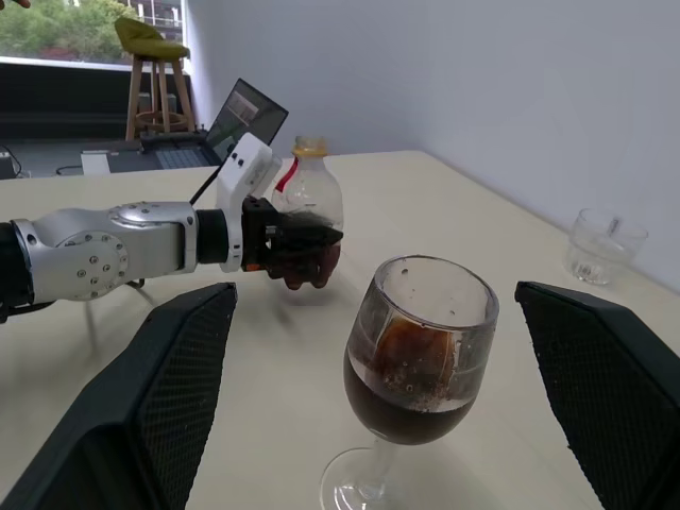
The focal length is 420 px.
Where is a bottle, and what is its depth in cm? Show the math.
Position in the image: (308, 191)
Opposite edges: (305, 217), (327, 147)
Size in the image = √((327 - 305)² + (217 - 147)²) = 73 px
Actual size ≈ 6.5 cm
Depth = focal length · actual size / size in the image = 420 · 6.5 / 73 = 37.4 cm
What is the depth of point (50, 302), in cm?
29.6
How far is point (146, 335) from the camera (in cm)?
7.1
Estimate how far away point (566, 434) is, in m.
0.082
